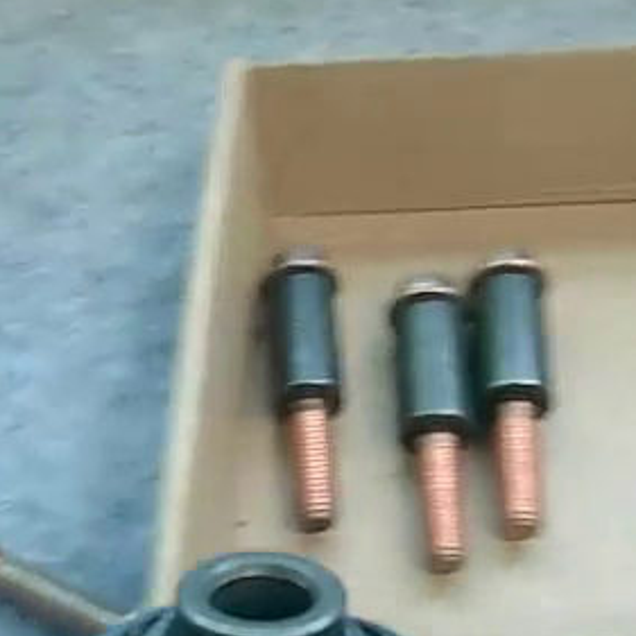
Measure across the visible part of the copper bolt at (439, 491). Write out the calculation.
True span ≈ 3.1 cm
Edge pixels: (437, 433), (442, 571)
Span in the image = sqrt((442 - 437)^2 + (571 - 433)^2) = 138 px
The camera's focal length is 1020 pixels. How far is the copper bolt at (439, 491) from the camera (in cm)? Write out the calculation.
Distance from the camera = focal length * true span / span in the image = 1020 * 3.1 / 138 = 22.9 cm
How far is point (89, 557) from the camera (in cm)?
23.1
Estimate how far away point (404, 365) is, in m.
0.235
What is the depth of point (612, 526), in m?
0.224
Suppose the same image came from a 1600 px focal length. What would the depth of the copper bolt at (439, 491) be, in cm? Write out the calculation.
Distance from the camera = focal length * true span / span in the image = 1600 * 3.1 / 138 = 35.9 cm
